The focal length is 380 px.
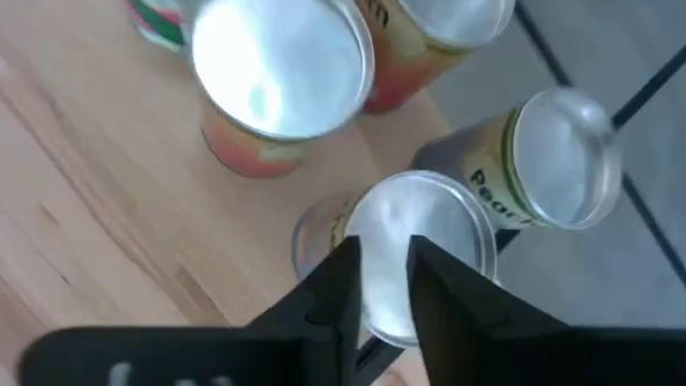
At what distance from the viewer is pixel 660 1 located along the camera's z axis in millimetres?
1851

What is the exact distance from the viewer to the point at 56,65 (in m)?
0.32

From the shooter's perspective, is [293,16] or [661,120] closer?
[293,16]

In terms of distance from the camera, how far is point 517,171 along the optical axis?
16.2 centimetres

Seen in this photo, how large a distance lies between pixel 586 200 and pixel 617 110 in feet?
6.32

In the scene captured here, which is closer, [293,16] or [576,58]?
[293,16]

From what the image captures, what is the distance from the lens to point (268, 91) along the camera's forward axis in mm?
133

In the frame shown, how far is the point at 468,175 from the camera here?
0.19m

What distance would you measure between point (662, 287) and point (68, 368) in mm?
2173

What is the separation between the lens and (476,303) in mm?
66

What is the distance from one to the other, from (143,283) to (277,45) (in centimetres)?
26.6

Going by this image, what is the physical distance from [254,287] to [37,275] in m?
0.17

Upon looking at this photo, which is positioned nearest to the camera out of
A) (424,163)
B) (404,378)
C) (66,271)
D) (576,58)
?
(424,163)

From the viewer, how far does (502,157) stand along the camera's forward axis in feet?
0.55

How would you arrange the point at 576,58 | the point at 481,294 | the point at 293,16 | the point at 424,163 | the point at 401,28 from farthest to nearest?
the point at 576,58 → the point at 424,163 → the point at 401,28 → the point at 293,16 → the point at 481,294

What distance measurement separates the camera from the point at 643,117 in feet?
5.71

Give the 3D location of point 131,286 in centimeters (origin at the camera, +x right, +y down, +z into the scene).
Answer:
(-17.6, 7.8, 31.4)

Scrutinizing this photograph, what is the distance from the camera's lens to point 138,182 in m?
0.33

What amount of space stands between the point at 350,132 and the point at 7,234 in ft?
1.00

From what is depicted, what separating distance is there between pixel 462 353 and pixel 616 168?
0.508 feet

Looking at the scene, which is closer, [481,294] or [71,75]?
[481,294]

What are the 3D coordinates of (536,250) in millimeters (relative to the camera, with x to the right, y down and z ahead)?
(743, 220, 1422)

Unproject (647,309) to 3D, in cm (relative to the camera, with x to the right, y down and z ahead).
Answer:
(130.6, 49.8, 157.3)
